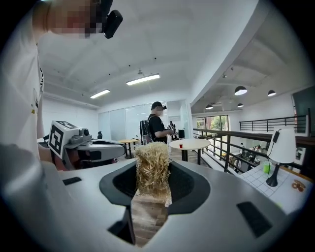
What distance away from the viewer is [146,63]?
2.42m

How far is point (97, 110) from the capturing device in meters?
4.28

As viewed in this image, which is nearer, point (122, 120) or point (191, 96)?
point (191, 96)

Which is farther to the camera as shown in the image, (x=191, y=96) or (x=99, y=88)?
(x=99, y=88)

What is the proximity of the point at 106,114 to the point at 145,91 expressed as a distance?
111.14 inches

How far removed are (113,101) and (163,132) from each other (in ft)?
13.50

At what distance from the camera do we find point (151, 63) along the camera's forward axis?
8.050 feet

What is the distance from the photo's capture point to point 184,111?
11.238ft

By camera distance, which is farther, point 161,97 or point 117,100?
point 117,100

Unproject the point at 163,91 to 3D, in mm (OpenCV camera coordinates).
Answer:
(362, -1557, 3411)

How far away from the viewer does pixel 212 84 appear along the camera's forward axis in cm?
151.4

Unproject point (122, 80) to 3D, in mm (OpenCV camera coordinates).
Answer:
(-1618, -2094, 3146)

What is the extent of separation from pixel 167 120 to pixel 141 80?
79.05 inches

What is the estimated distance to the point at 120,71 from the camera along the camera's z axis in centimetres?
265.9

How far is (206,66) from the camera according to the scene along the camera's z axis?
130.3 cm

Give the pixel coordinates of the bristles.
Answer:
(153,169)

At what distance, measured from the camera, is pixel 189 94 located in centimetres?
312.1

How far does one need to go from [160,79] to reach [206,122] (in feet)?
17.70
